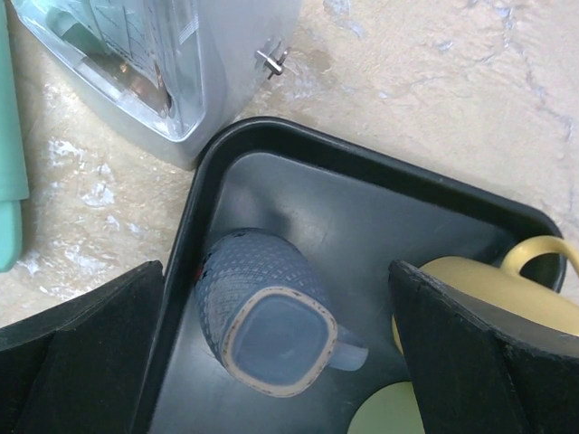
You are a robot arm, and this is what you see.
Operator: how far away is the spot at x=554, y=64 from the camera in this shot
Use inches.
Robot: 11 in
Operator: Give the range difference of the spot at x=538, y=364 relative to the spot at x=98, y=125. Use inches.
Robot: -6 in
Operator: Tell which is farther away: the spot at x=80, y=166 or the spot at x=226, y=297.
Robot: the spot at x=80, y=166
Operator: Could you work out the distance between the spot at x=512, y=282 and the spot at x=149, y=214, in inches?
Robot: 8 in
